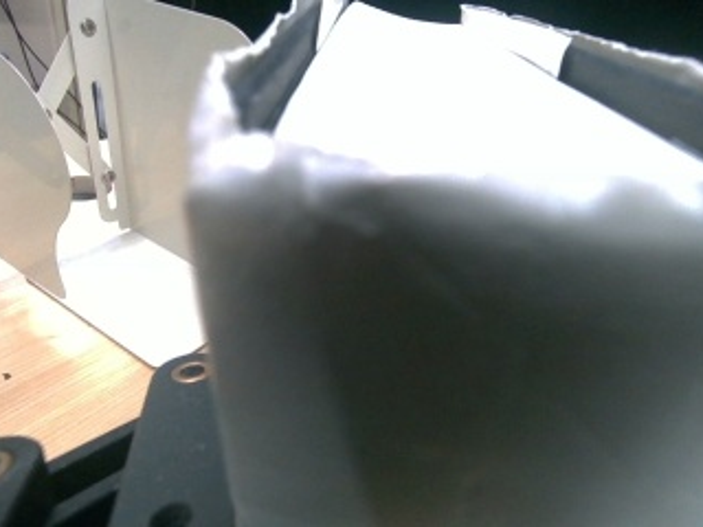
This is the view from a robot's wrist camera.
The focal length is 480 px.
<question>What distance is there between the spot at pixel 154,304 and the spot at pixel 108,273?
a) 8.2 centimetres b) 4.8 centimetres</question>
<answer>b</answer>
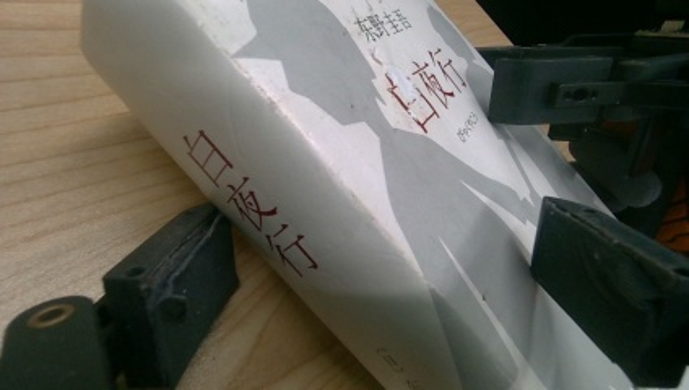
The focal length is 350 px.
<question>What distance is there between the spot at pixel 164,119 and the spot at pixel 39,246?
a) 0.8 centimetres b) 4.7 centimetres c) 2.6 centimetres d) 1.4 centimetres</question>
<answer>b</answer>
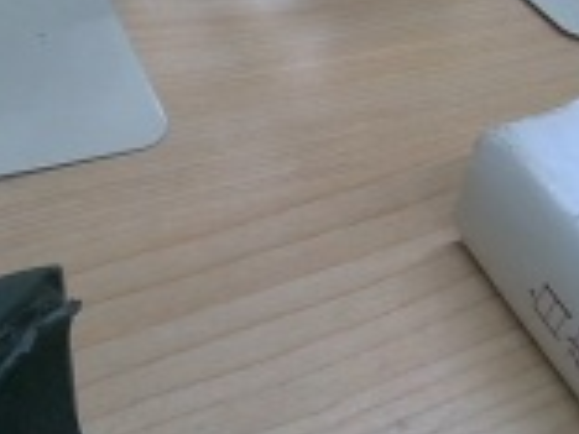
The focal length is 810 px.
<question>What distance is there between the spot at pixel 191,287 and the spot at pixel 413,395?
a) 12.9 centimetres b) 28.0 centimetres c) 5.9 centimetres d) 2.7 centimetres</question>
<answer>c</answer>
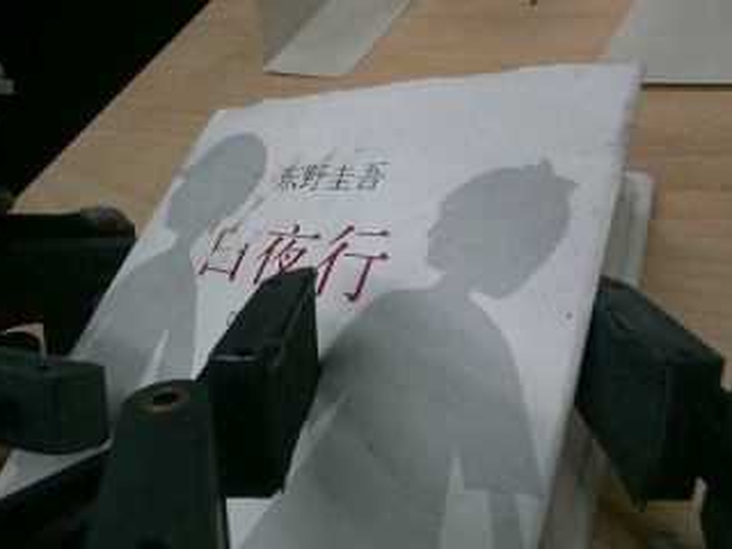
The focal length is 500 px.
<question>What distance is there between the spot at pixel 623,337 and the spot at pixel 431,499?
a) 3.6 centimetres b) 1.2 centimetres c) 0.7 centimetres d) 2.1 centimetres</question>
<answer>a</answer>
